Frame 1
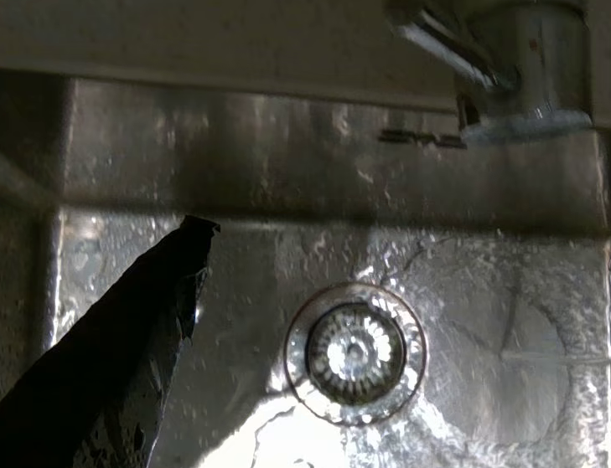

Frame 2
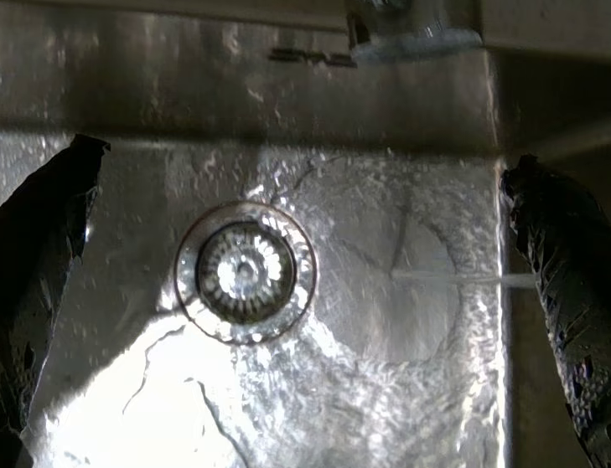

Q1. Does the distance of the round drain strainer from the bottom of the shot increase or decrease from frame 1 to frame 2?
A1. Increase

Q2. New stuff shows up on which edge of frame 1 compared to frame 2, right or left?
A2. Left

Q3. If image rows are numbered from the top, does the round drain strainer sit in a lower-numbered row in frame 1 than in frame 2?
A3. No

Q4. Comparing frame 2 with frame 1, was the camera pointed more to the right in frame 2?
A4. Yes

